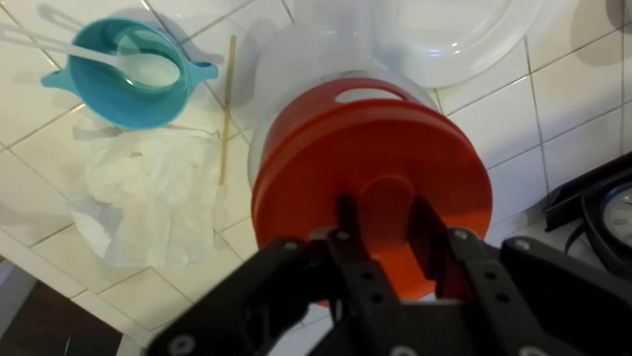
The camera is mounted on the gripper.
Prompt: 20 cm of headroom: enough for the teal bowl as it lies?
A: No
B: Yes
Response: B

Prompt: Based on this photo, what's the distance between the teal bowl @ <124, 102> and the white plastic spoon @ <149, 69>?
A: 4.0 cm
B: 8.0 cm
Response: A

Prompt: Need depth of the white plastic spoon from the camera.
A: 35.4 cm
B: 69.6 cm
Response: A

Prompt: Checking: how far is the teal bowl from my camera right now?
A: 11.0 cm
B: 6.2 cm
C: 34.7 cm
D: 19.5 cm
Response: C

